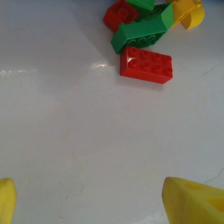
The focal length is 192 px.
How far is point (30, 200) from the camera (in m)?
0.178
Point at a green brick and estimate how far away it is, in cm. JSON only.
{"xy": [139, 33], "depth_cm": 22.5}
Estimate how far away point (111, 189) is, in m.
0.200
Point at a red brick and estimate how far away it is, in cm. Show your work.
Location: (146, 64)
Opposite edges: (120, 60), (172, 70)
Size in pixels = sqrt((172 - 120)^2 + (70 - 60)^2) = 53 px
Physical size ≈ 6.6 cm
Distance from the camera = focal length * physical size / size in pixels = 192 * 6.6 / 53 = 23.9 cm
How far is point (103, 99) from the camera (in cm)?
22.5
